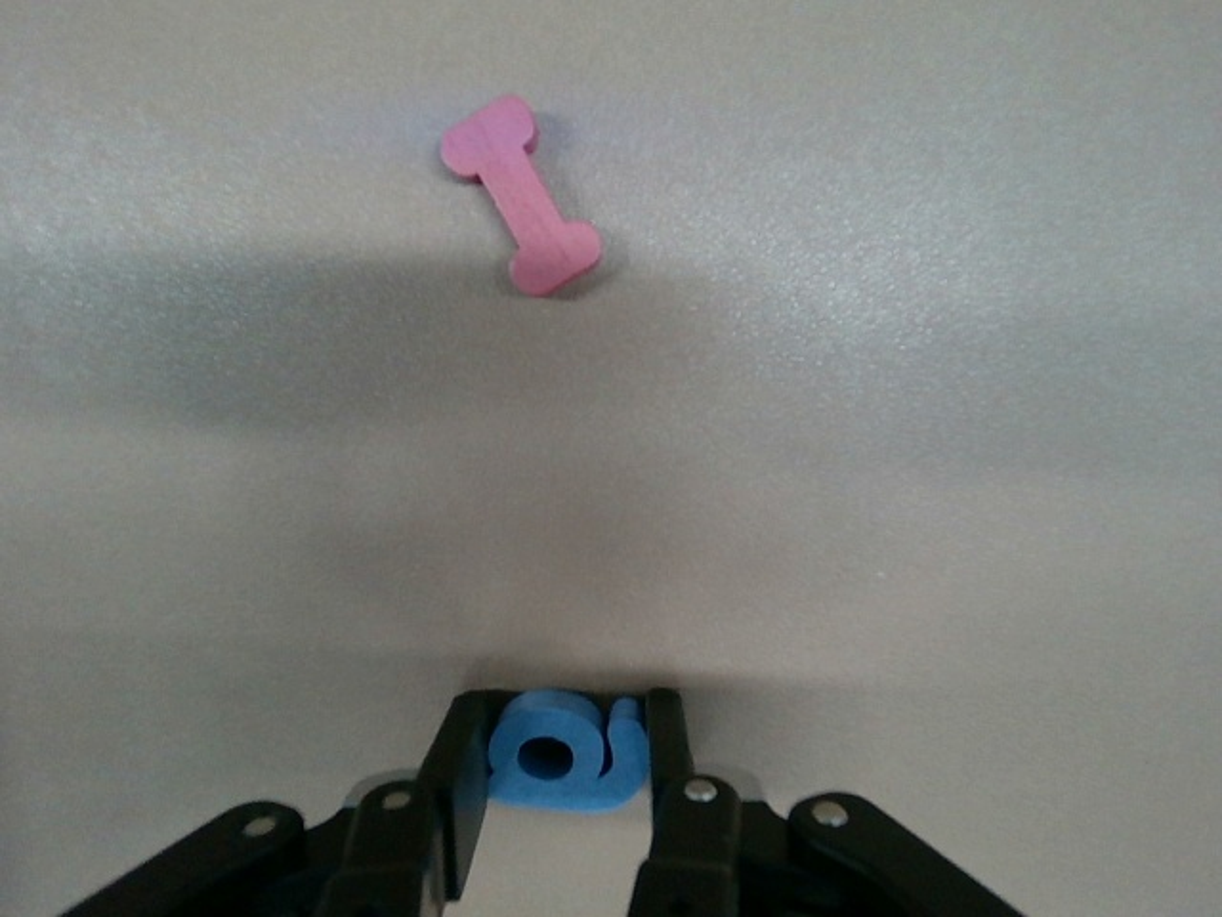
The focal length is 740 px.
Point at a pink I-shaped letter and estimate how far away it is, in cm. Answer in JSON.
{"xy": [485, 148], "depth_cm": 12.5}
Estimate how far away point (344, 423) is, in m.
0.140
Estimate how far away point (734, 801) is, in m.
0.115
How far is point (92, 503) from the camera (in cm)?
14.3
